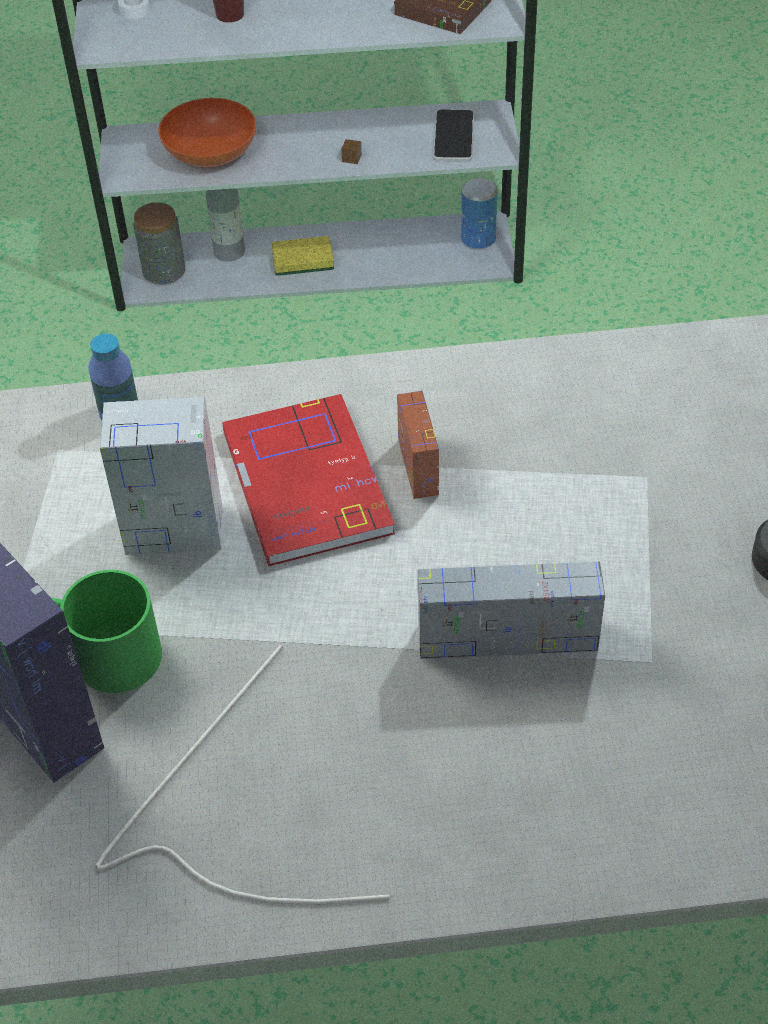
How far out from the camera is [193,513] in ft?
5.20

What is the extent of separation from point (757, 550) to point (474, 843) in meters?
0.42

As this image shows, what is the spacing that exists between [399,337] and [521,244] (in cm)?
28.0

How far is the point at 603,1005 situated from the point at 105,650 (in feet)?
3.10

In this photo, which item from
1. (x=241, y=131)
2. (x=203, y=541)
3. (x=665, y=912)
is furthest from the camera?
(x=241, y=131)

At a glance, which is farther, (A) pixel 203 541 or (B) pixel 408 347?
(B) pixel 408 347

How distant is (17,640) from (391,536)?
0.46 m

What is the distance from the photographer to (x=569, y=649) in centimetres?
153.0

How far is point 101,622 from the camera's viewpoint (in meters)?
1.56

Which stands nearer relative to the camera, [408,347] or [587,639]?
[587,639]

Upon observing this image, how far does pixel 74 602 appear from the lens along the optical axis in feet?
4.95

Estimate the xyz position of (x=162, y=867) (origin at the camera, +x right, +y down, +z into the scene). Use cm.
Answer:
(-19.5, 31.3, 139.8)

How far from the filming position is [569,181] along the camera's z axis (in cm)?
314.4

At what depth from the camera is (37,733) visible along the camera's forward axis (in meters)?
1.39

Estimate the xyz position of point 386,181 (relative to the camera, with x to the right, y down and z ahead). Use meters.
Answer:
(0.005, -0.658, 3.160)

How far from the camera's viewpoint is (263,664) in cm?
153.1

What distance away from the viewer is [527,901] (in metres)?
1.37

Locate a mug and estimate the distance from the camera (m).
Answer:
(110, 616), 1.559 m
